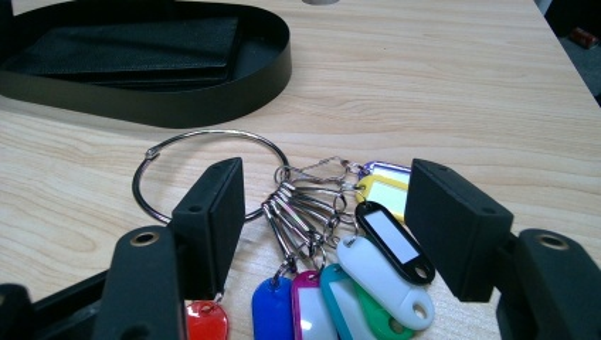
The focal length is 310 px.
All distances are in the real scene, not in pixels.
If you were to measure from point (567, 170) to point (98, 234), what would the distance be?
0.873 ft

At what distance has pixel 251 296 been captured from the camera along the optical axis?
13.6 centimetres

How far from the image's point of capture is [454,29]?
1.042 feet

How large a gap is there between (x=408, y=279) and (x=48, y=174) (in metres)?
0.221

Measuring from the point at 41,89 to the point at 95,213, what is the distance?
0.136 meters

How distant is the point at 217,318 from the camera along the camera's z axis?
0.127 metres

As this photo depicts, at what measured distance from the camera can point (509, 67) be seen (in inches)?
10.26

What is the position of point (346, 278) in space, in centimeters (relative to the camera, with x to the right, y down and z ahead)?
(2.0, 4.7, 13.3)

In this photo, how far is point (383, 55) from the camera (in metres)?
0.283

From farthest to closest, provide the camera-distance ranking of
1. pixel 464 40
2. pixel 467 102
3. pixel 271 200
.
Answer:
1. pixel 464 40
2. pixel 467 102
3. pixel 271 200

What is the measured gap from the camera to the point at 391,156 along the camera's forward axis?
7.60 inches

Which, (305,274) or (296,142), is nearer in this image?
(305,274)

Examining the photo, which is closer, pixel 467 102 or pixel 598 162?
pixel 598 162

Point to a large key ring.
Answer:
(138, 176)

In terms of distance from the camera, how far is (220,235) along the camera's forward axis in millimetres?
75

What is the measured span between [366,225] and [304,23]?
27.6 cm

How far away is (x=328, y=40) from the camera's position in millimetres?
311

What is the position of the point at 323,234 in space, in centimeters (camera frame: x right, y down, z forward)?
(1.2, 3.1, 14.9)
